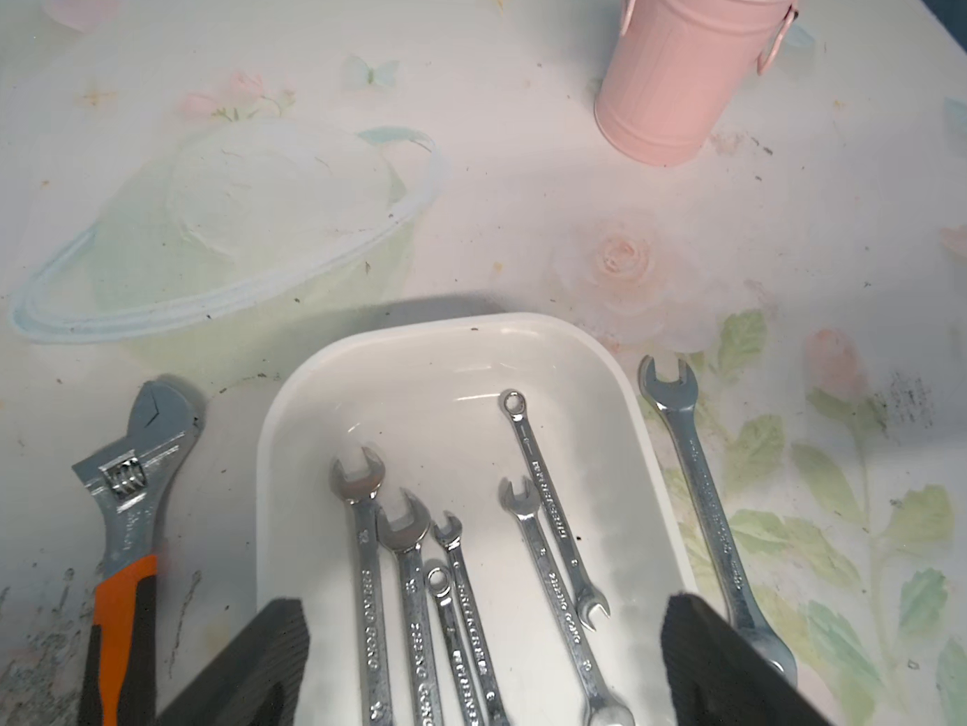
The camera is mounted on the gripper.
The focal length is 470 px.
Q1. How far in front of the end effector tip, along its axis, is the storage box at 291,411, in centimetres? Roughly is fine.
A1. Approximately 10 cm.

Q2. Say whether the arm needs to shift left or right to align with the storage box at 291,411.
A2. Confirmed: left.

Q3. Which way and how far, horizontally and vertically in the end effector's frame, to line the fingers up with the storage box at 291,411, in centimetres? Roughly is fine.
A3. Aligning the claw with the storage box at 291,411 in the end effector's frame takes 8 cm to the left and 3 cm down.

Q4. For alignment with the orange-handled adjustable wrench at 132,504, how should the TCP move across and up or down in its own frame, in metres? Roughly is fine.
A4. Go 0.17 m to the left and 0.08 m down.

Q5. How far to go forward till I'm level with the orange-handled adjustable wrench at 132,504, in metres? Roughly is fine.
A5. 0.10 m or so.

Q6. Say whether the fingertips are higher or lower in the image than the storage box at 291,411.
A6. In the image, the fingertips appear lower than the storage box at 291,411.

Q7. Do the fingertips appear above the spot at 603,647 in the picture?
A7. Yes.

